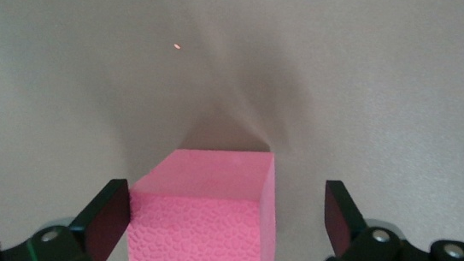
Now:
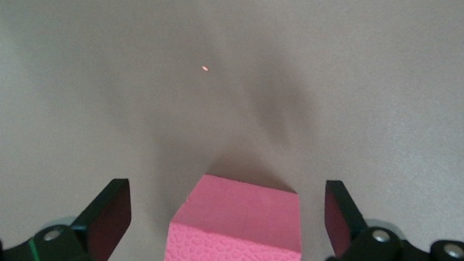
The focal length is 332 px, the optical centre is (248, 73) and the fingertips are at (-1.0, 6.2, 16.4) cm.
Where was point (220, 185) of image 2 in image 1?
[191, 155]
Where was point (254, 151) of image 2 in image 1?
[229, 125]
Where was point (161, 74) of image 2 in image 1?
[133, 52]
